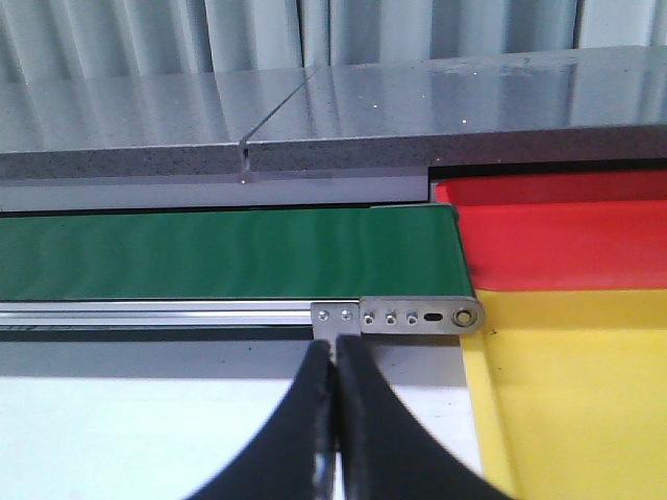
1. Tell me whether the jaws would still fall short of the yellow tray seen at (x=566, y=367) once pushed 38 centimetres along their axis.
No.
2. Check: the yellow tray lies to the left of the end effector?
No.
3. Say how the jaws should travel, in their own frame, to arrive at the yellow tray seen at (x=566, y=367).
16.1 centimetres right, 14.2 centimetres down, 21.2 centimetres forward.
